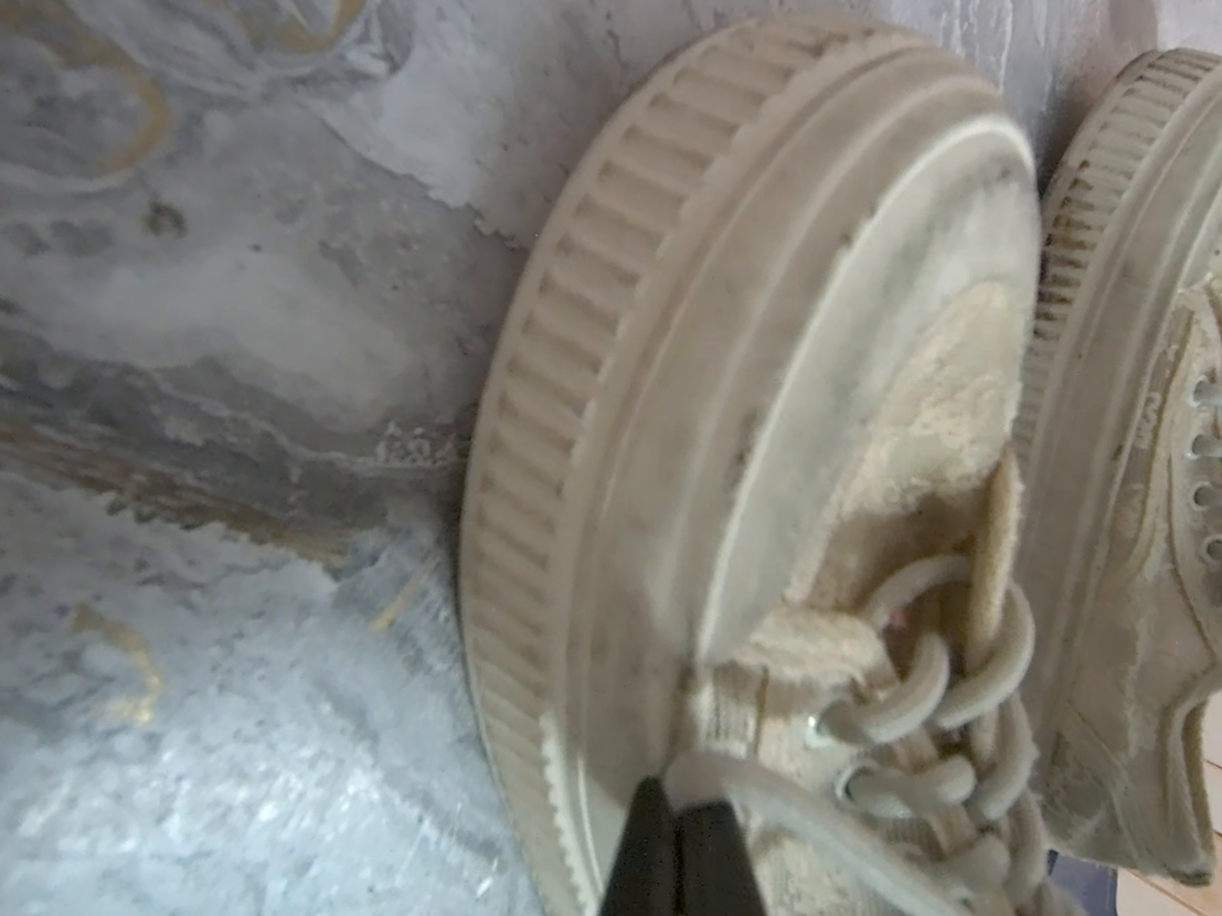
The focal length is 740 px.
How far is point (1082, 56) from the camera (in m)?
0.23
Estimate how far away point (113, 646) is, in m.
0.08
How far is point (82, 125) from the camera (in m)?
0.07
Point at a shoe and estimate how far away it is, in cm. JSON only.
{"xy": [1173, 567], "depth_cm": 22.0}
